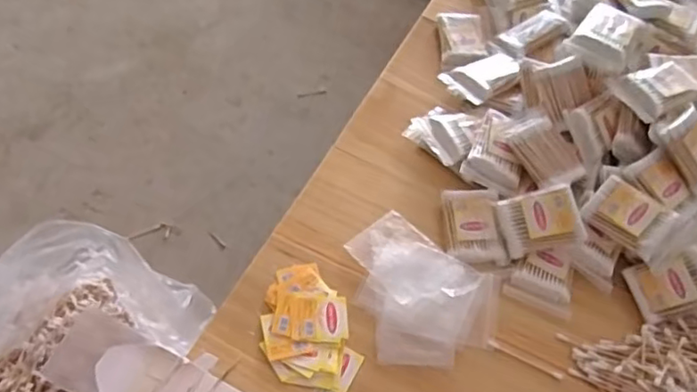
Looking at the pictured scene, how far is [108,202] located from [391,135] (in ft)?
2.218

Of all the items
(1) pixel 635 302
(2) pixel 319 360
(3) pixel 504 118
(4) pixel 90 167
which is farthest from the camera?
(4) pixel 90 167

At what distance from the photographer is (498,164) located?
0.595 m

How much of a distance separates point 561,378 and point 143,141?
91.8 cm

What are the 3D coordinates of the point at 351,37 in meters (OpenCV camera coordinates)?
(0.007, -0.363, 1.415)

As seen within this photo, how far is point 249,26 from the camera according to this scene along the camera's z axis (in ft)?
4.623

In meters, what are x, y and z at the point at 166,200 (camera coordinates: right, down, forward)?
(-0.334, 0.007, 1.130)

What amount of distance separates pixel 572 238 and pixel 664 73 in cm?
20.7

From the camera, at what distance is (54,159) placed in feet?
3.935

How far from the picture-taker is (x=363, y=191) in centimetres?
61.1

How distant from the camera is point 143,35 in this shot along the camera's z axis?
4.516ft

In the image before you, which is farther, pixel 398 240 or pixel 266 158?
pixel 266 158

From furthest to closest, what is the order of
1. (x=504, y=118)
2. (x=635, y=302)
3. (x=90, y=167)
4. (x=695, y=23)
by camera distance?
(x=90, y=167)
(x=695, y=23)
(x=504, y=118)
(x=635, y=302)

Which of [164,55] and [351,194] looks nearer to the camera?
[351,194]

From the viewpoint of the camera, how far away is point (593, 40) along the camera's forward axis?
0.629 m

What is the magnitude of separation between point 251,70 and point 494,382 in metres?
0.978

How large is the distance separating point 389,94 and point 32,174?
0.741 meters

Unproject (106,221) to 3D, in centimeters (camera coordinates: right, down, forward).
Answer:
(-43.2, 4.5, 110.2)

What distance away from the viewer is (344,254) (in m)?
0.565

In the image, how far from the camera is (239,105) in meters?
1.274

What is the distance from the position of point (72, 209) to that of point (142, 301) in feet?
1.132

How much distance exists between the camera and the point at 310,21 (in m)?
1.443

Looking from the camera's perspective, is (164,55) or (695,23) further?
(164,55)
